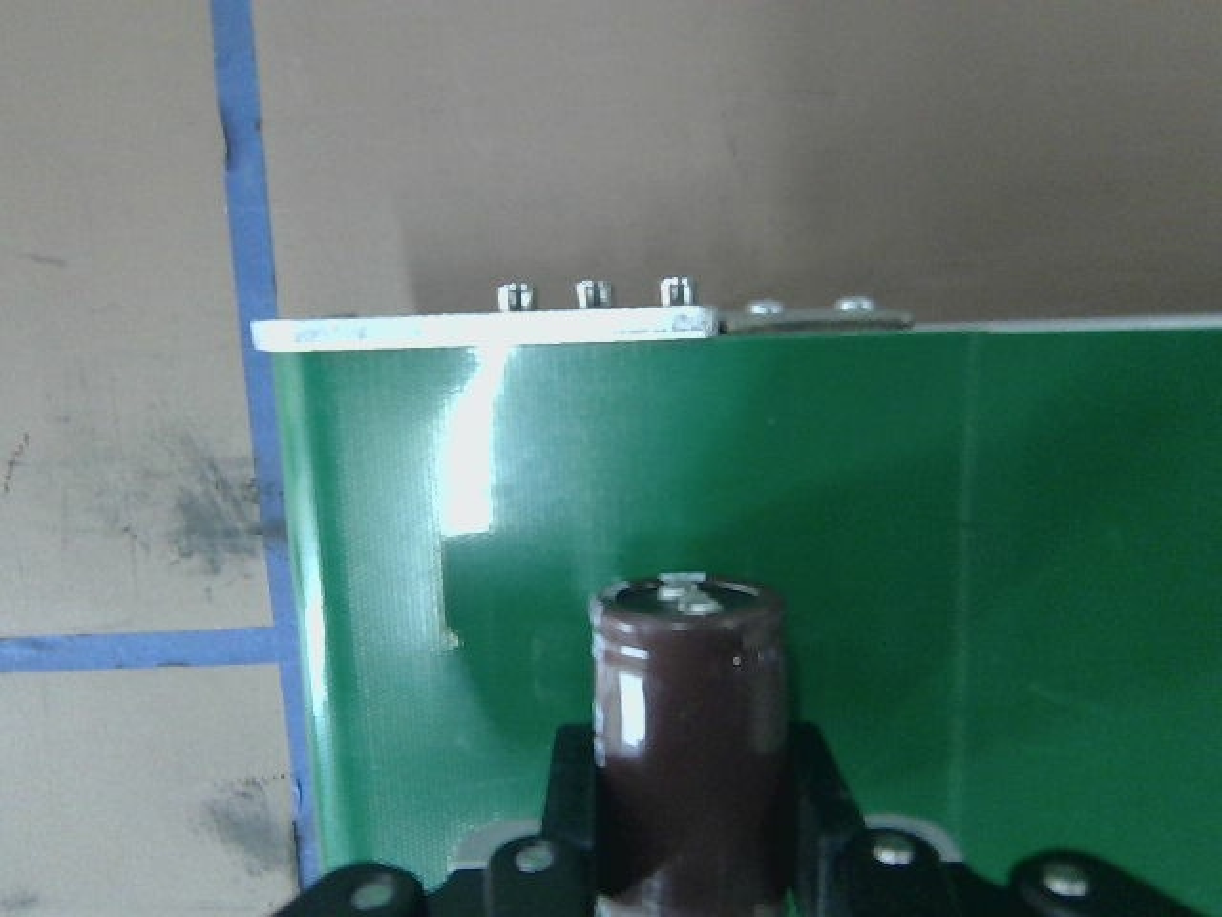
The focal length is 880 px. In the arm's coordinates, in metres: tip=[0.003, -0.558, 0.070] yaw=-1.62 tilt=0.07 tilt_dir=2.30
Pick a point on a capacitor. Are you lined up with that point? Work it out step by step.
Capacitor: pixel (686, 734)
Spot straight below the gripper: (684, 778)
Offset right in the image ≈ -0.001 m
Offset up in the image ≈ 0.022 m
Image right, in the arm's axes = (cos(yaw), sin(yaw)) = (cos(-1.62), sin(-1.62)) = (-0.049, -0.999)
Image up, in the arm's axes = (-sin(yaw), cos(yaw)) = (0.999, -0.049)
Move = offset right × image right + offset up × image up = -0.001 × (-0.049, -0.999) + 0.022 × (0.999, -0.049) = (0.022, 0.000) m
Goal = tip + move = (0.003, -0.558) + (0.022, 0.000) = (0.025, -0.558) m
Distance to move = √(0.022² + 0.000²) = 0.022 m
Lined up (within 0.02 m)? 0.022 ≥ 0.02, so no
